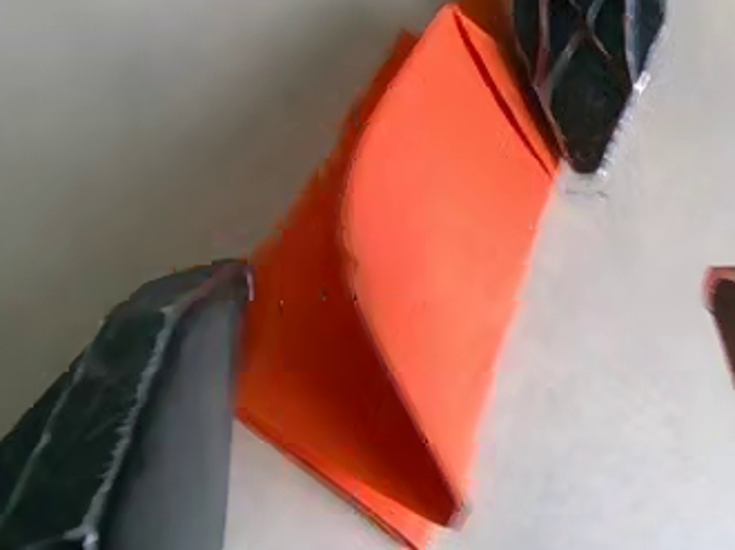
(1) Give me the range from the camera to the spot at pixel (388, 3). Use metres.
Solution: 0.156 metres or so.
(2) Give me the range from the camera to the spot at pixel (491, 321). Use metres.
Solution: 0.133 metres or so.
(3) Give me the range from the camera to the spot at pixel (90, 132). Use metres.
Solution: 0.115 metres or so.
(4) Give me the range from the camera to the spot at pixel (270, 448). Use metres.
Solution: 0.112 metres or so.
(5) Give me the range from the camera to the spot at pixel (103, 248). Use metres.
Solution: 0.112 metres or so.
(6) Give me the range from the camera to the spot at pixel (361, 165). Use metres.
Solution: 0.121 metres or so.
